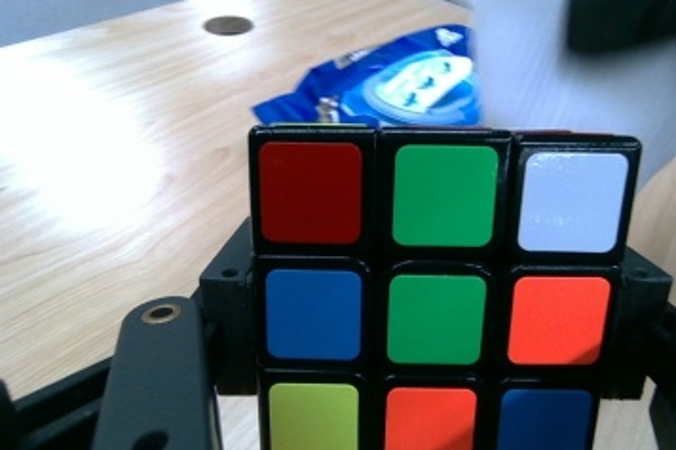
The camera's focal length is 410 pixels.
The estimated width of the cube is 1.6 centimeters.
The cube has a depth from the camera of 7.1 centimeters.
